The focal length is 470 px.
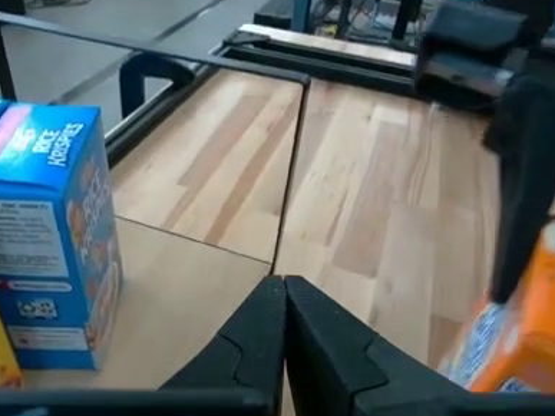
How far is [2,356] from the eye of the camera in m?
0.19

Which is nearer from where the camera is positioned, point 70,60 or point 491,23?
point 491,23

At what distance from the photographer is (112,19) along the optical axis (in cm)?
327.4

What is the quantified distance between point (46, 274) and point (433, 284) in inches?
11.89

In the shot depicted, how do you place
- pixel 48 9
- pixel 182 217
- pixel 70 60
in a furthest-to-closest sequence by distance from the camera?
pixel 48 9 → pixel 70 60 → pixel 182 217

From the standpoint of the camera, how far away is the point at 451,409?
1.52 inches

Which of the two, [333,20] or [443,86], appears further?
[333,20]

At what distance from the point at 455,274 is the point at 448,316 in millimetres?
50

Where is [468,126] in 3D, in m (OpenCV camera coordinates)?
(0.246, -0.105, 0.623)

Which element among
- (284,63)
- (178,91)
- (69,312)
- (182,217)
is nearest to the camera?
(69,312)

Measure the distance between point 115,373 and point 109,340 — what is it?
0.072ft

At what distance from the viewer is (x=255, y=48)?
73.1 centimetres

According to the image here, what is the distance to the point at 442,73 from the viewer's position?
21.0 centimetres

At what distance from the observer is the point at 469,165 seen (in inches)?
21.51

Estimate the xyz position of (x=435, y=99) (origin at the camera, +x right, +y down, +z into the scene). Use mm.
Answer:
(76, -52, 231)

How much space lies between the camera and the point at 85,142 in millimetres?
200

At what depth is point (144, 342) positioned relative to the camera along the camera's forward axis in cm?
26.1

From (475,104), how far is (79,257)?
19.4cm

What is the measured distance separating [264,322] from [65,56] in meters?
3.11

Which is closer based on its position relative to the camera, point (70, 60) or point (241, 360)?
point (241, 360)

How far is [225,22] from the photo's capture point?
11.280ft

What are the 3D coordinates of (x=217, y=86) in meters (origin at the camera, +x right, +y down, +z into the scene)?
(-0.085, -0.168, 0.646)

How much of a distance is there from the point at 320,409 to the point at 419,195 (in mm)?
439
